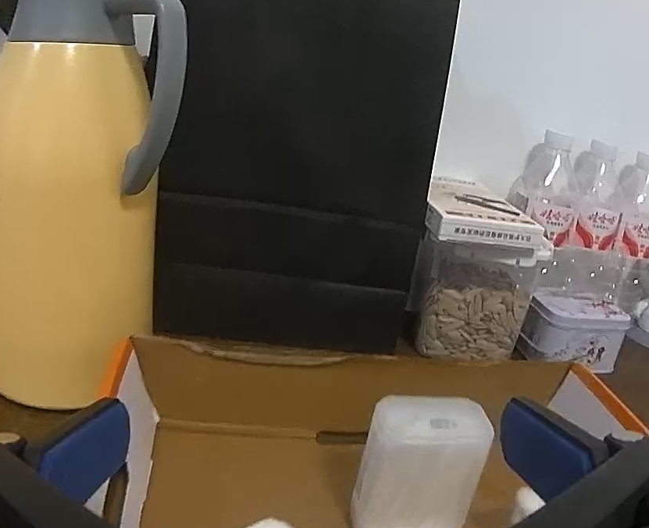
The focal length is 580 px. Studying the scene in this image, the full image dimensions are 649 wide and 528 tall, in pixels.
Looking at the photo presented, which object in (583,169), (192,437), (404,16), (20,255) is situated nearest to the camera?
(20,255)

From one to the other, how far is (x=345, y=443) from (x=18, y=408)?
0.236 m

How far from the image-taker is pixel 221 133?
0.476 m

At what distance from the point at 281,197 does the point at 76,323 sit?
209 mm

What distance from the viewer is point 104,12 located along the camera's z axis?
323mm

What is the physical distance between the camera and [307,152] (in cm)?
48.3

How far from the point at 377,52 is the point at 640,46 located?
354 millimetres

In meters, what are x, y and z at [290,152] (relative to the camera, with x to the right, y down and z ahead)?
(-0.028, -0.093, 0.483)

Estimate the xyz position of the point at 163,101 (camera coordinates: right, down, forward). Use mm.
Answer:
(-92, -93, 318)

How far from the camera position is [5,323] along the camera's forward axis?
0.353m

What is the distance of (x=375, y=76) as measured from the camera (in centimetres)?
46.3

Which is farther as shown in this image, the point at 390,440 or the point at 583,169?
the point at 583,169

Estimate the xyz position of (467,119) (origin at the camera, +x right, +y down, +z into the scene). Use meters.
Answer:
(0.152, -0.153, 0.593)

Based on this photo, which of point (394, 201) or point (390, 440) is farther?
point (394, 201)

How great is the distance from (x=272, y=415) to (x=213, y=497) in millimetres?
79

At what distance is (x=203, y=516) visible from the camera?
0.311 metres

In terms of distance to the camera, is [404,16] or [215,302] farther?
[215,302]

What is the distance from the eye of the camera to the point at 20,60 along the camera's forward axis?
1.030 feet

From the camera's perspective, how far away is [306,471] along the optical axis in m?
0.365

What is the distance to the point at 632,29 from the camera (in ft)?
1.854

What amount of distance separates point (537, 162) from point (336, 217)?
0.834 ft

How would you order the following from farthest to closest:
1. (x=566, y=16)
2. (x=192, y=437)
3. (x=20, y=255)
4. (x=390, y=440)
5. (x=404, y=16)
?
1. (x=566, y=16)
2. (x=404, y=16)
3. (x=192, y=437)
4. (x=20, y=255)
5. (x=390, y=440)

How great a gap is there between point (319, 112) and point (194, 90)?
106 mm
